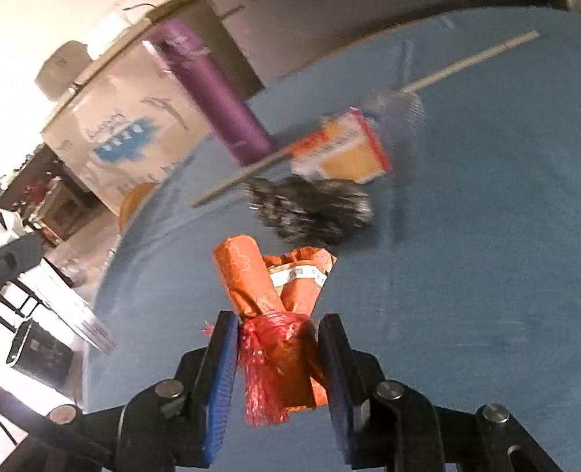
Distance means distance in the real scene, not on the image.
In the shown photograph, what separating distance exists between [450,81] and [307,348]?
413 millimetres

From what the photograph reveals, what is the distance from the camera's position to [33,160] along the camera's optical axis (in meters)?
1.949

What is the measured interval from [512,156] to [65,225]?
3.647m

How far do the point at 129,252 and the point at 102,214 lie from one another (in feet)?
8.652

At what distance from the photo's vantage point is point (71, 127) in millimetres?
1342

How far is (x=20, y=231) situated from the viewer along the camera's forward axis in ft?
0.550

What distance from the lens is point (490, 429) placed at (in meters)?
0.064

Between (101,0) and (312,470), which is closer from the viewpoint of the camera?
(312,470)

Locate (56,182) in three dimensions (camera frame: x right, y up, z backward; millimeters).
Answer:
(-2290, 519, -2936)

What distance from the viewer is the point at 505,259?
0.720 ft

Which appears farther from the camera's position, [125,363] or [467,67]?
[467,67]

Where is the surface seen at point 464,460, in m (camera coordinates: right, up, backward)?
(0.042, -0.053, -0.065)

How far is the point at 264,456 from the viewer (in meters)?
0.211

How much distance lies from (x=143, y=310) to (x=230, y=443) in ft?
0.721

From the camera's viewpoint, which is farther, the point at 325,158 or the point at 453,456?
the point at 325,158

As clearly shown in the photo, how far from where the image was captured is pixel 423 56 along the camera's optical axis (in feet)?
1.542

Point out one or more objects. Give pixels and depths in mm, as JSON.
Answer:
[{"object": "black bag", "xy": [316, 206], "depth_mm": 295}, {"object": "yellow box", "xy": [345, 148], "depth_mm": 323}]

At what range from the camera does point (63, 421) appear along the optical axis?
0.209 ft
